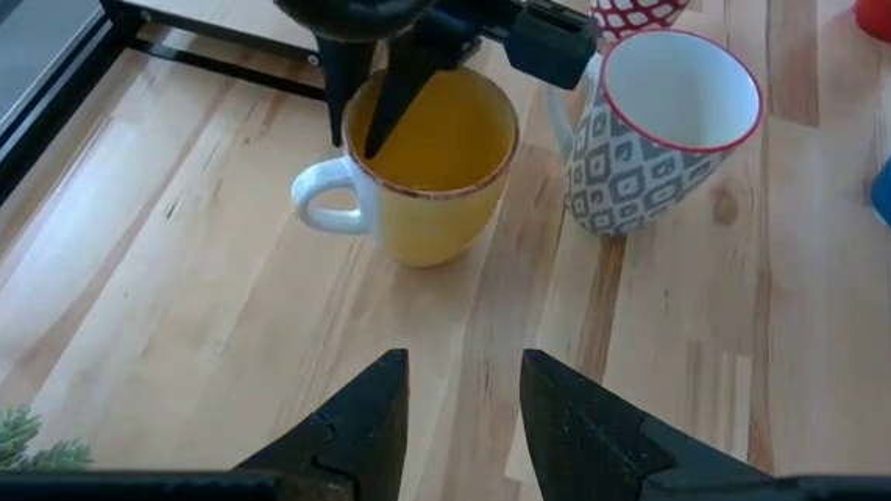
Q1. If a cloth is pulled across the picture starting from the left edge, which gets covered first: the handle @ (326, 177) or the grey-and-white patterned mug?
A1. the handle

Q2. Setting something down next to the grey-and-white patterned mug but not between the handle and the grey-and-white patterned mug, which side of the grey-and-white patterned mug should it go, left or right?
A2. right

